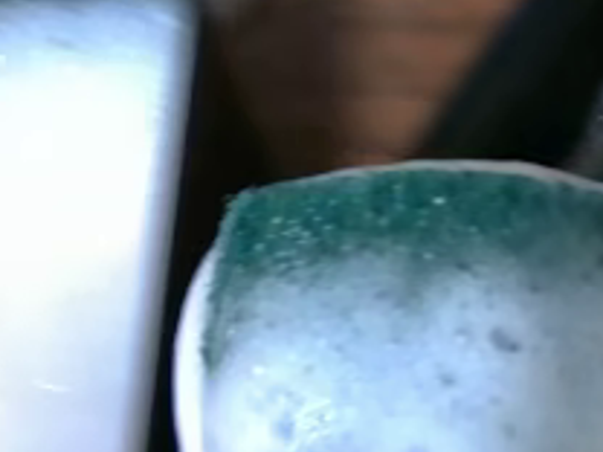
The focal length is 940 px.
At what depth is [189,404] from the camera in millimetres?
82

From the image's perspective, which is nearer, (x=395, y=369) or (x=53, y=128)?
(x=395, y=369)

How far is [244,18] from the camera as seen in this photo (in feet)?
0.577

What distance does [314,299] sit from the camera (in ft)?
0.258

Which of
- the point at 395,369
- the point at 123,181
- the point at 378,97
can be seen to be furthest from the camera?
the point at 378,97

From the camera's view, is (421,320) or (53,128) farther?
(53,128)

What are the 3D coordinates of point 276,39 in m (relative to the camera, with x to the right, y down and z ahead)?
(-0.004, -0.032, 0.172)

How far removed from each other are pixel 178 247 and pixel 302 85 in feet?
0.177

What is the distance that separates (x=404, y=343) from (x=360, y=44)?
9.7cm

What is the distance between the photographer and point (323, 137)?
0.525 feet

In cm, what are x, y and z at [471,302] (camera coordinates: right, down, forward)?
(1.4, 0.6, 7.7)

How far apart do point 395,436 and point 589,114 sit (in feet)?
0.249

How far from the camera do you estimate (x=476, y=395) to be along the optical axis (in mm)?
74

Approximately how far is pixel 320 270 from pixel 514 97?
62 millimetres

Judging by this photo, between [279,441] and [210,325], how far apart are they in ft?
0.039

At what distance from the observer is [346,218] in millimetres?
82

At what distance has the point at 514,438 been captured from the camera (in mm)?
73

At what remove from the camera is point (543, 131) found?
0.132 metres

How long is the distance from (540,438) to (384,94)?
0.307ft

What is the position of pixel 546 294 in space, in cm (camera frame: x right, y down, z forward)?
(2.1, 0.6, 7.9)

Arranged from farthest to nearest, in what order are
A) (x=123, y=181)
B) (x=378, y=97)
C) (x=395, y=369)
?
1. (x=378, y=97)
2. (x=123, y=181)
3. (x=395, y=369)

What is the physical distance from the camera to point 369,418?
0.246ft

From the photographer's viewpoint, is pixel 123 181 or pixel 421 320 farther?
pixel 123 181
